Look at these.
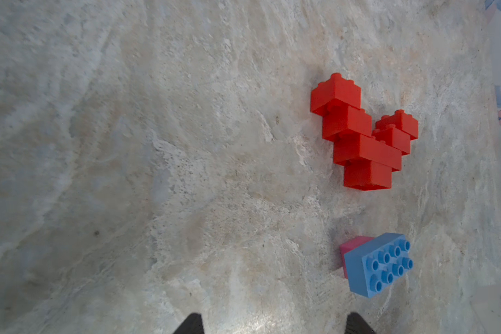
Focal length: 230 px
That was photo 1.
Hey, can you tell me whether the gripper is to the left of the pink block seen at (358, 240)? Yes.
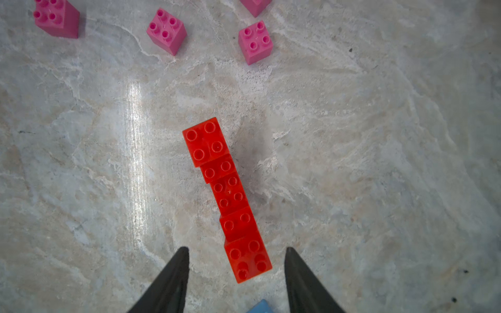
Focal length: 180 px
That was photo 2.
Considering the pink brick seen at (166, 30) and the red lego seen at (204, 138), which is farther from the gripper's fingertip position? The pink brick.
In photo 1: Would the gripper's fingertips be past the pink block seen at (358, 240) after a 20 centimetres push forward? Yes.
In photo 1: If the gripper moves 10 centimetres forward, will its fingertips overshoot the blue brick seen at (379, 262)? Yes.
